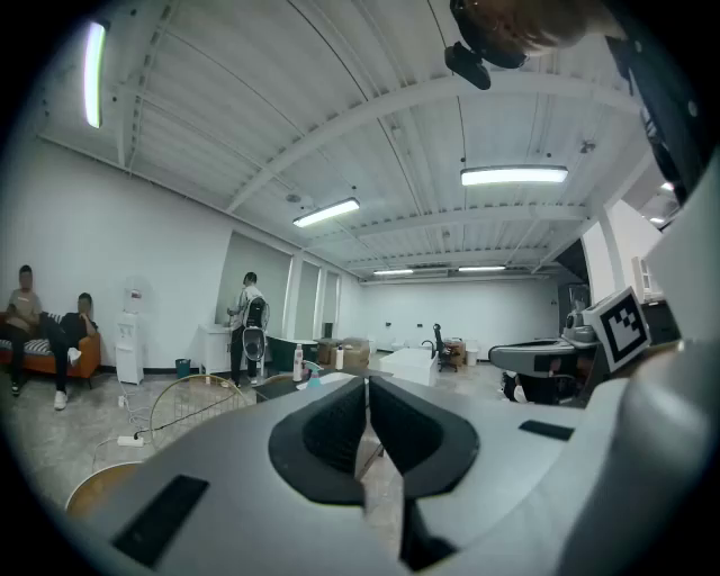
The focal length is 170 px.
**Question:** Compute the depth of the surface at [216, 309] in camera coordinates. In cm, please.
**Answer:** Roughly 230.6cm.

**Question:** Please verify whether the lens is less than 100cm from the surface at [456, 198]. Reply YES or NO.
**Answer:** NO

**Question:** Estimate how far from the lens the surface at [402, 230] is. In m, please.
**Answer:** Its depth is about 2.731m.

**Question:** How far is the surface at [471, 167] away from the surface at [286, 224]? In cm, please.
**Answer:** Straight line: 320.8cm.

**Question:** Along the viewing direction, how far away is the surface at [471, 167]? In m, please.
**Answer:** About 1.469m from the camera.

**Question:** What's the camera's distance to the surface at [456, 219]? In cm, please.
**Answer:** 228.4cm or so.

